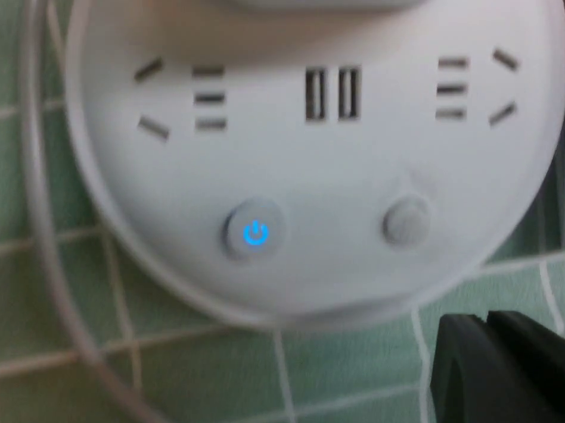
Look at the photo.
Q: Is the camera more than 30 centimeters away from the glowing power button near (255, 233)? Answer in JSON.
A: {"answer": false}
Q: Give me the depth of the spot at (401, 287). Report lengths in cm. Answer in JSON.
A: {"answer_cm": 15.6}
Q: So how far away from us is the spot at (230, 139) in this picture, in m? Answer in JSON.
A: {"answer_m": 0.139}
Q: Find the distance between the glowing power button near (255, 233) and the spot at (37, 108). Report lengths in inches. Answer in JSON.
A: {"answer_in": 3.0}
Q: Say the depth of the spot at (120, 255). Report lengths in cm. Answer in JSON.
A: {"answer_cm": 17.3}
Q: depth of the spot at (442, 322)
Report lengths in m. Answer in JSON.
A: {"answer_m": 0.113}
